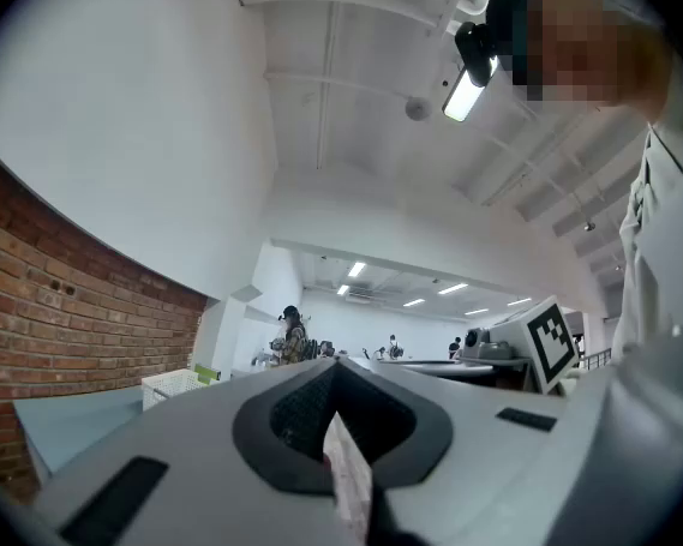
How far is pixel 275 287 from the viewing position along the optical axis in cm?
298.1

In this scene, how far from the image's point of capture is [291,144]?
1717 mm

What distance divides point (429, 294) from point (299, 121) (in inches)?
199.18

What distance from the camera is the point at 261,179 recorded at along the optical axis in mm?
1610

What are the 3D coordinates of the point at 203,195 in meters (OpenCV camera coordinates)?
(-0.830, -0.473, 0.880)

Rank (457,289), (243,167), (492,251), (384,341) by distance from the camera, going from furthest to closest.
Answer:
1. (384,341)
2. (457,289)
3. (492,251)
4. (243,167)

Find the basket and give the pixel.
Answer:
(174,387)

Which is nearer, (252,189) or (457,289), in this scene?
(252,189)

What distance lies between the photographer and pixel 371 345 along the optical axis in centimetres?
565.1

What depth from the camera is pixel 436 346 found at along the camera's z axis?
5410 millimetres

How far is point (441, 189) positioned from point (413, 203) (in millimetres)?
646

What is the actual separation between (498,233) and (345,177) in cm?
242.0

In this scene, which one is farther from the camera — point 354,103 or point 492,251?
point 492,251

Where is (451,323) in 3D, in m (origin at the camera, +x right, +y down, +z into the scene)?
(3.889, 1.775, 5.735)

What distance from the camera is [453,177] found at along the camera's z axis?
2.02m

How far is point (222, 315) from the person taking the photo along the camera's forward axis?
1324 mm

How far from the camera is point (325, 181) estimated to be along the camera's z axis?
2.02m

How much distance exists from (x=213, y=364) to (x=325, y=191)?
6.728 ft
